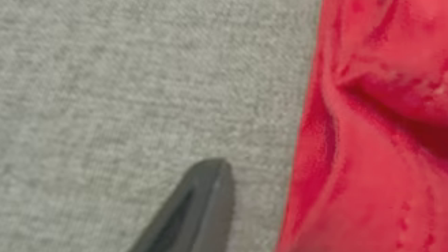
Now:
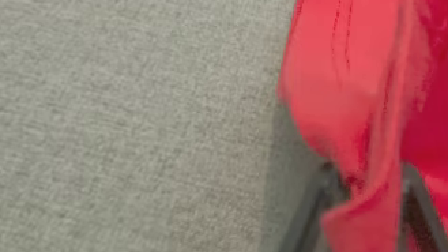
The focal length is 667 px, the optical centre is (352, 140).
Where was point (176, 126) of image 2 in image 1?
[97, 12]
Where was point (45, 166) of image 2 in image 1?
out of view
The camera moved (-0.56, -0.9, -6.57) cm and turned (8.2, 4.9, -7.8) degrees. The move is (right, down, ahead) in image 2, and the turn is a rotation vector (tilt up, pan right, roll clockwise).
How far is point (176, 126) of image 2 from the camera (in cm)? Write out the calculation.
Match in image 1: (97, 12)
Lens distortion: small
With the camera's turn undone = (97, 12) rotated by (-8.2, -4.9, 7.8) degrees = (49, 68)
Parallax in x = 49 − 176 = -127 px
Pixels from centre = 49 − 352 = -303 px
Depth = (focal length × move right − pixels from centre × move ahead) ÷ parallax = (667 × (-0.56) − (-303) × (-6.57)) ÷ (-127) = (-373.52 − 1990.71) ÷ (-127) = -2364.23 ÷ (-127) = 18.6 cm
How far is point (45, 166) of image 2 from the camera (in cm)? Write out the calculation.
Match in image 1: out of view, so can't triangulate
Depth ≈ 16.6 cm
